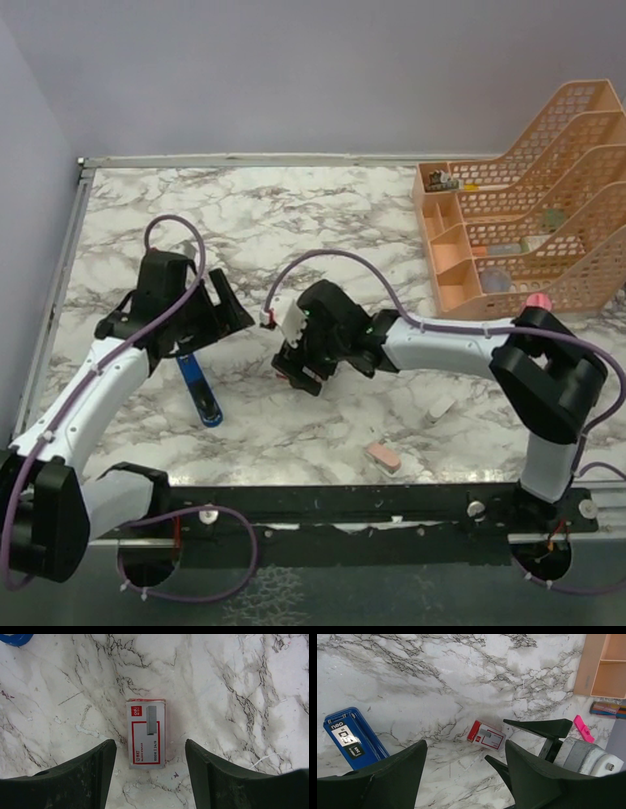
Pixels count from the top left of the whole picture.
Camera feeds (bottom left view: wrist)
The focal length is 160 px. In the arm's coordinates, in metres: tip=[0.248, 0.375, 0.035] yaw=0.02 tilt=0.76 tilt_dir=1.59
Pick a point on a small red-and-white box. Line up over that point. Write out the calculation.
Small red-and-white box: pixel (145, 732)
Where the gripper would land: (150, 741)
Gap right in the image ≈ -0.004 m
Gap up in the image ≈ 0.008 m
Image right, in the arm's axes = (cos(yaw), sin(yaw)) = (cos(0.02), sin(0.02)) = (1.000, 0.020)
Image up, in the arm's axes = (-sin(yaw), cos(yaw)) = (-0.020, 1.000)
Move = gap right · image right + gap up · image up = -0.004 · (1.000, 0.020) + 0.008 · (-0.020, 1.000) = (-0.004, 0.008) m
Goal = tip + move = (0.248, 0.375) + (-0.004, 0.008) = (0.244, 0.383) m
Length of the move = √((-0.004)² + 0.008²) = 0.009 m
Already lined up (within 0.02 m)? 0.009 < 0.02, so yes
